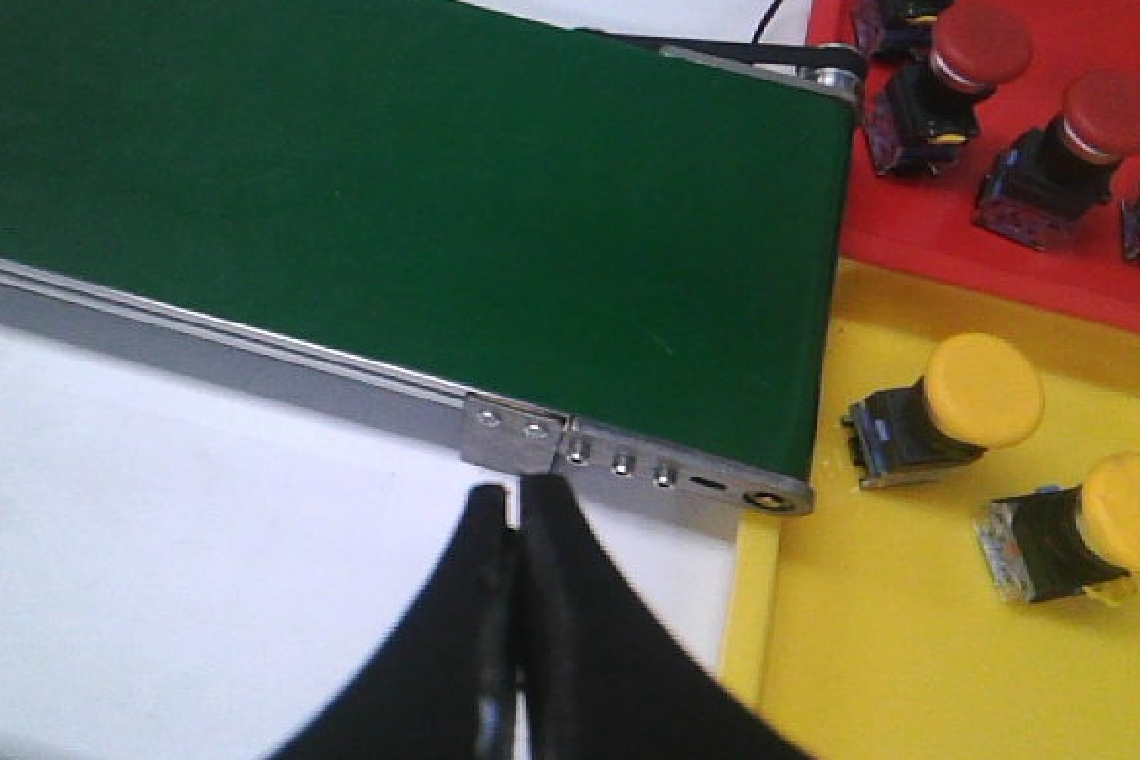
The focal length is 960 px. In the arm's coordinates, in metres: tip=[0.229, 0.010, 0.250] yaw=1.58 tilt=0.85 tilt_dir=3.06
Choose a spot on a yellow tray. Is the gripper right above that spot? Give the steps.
Yellow tray: at (874, 642)
Where the gripper would land: (471, 718)
Offset right in the picture ≈ 0.143 m
Offset up in the picture ≈ 0.024 m
Picture right, in the arm's axes = (cos(yaw), sin(yaw)) = (cos(1.58), sin(1.58)) = (-0.009, 1.000)
Picture up, in the arm's axes = (-sin(yaw), cos(yaw)) = (-1.000, -0.009)
Move = offset right × picture right + offset up × picture up = 0.143 × (-0.009, 1.000) + 0.024 × (-1.000, -0.009) = (-0.025, 0.143) m
Target = tip + move = (0.229, 0.010) + (-0.025, 0.143) = (0.204, 0.153) m
Length of the move = √((-0.025)² + 0.143²) = 0.145 m
Lined up (within 0.02 m)? 0.145 ≥ 0.02, so no
